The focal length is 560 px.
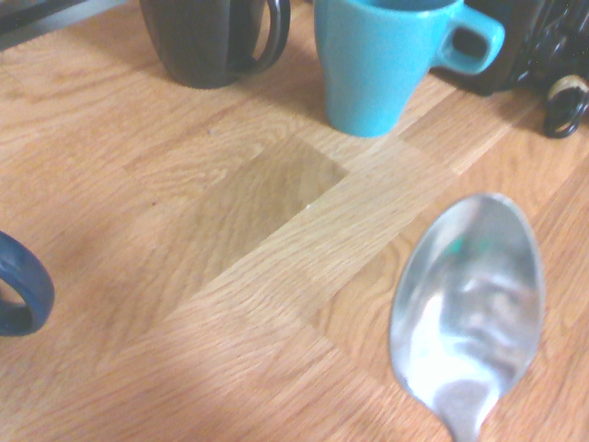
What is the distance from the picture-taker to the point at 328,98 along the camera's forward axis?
35.6 cm

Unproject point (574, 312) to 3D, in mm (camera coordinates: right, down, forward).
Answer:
(146, 51, 295)

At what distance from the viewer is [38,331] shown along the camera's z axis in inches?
10.15

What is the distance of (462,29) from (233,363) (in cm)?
22.0

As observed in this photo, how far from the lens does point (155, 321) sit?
26.7cm

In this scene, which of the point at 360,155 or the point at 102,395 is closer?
the point at 102,395

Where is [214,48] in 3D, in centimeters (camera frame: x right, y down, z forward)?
(-5.0, -10.5, 35.1)

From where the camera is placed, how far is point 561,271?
12.28 inches

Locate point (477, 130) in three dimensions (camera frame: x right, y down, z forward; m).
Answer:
(0.124, -0.058, 0.383)

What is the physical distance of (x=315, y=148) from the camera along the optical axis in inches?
14.00

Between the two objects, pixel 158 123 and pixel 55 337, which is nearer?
pixel 55 337

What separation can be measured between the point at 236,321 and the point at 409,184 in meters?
0.141

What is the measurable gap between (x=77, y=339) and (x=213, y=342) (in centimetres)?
6.2

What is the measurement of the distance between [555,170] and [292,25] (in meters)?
0.225

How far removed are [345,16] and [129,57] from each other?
17.9 cm

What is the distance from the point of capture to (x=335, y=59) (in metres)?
0.318

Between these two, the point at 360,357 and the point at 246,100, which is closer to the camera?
the point at 360,357

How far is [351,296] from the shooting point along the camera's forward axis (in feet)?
0.941

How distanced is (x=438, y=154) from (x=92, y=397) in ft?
0.811

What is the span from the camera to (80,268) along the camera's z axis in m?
0.281

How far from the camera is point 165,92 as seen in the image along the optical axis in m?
0.376
